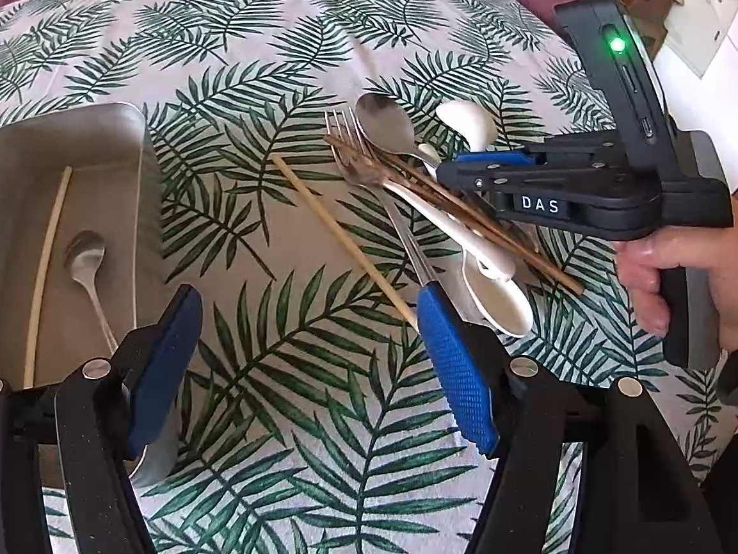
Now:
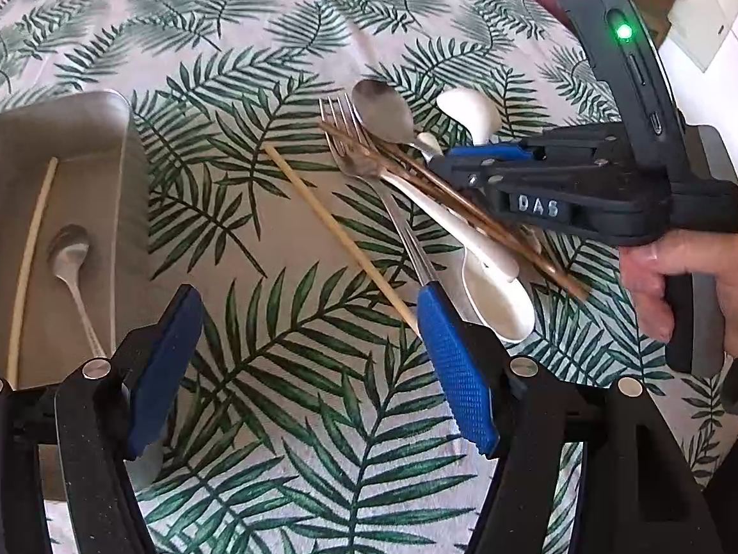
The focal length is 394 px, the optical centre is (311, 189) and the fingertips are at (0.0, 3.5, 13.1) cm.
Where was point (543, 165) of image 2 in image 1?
[544, 169]
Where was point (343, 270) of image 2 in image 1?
[347, 273]
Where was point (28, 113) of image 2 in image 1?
[41, 123]
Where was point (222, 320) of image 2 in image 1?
[234, 321]
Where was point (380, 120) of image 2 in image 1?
[382, 133]
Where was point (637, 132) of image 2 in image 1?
[630, 137]
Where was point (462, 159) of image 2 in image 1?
[466, 164]
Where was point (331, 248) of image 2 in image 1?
[336, 252]
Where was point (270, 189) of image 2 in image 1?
[278, 198]
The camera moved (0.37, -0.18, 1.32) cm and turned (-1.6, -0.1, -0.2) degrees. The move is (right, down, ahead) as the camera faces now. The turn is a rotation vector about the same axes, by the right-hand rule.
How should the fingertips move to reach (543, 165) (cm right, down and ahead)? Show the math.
Same point in image 1: (544, 169)
Lens distortion: too large to triangulate
Depth: about 16.6 cm
Right of the camera: about 11.2 cm
Down from the camera: about -1.2 cm
From the fingertips = (right, down, depth) - fingertips = (11.2, -1.2, 16.6) - (0.0, 3.5, 13.1) = (11.2, -4.7, 3.5) cm
Would the fingertips close on that exact spot? no
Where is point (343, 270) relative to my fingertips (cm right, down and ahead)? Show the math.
Same point in image 1: (347, 273)
Lens distortion: small
With the camera's turn undone = (347, 273) rotated by (1.6, 0.1, 0.2) degrees = (347, 262)
Disparity in y = 262 - 270 = -8 px, too small to triangulate
Depth: about 20.9 cm
Right of the camera = (x - centre x) * depth / focal length = (343 - 311) * 20.9 / 394 = 1.7 cm
Down from the camera = (y - centre y) * depth / focal length = (270 - 189) * 20.9 / 394 = 4.3 cm
From the fingertips = (right, down, depth) - fingertips = (1.7, 4.3, 20.9) - (0.0, 3.5, 13.1) = (1.7, 0.8, 7.8) cm
Would the fingertips close on that exact spot? no
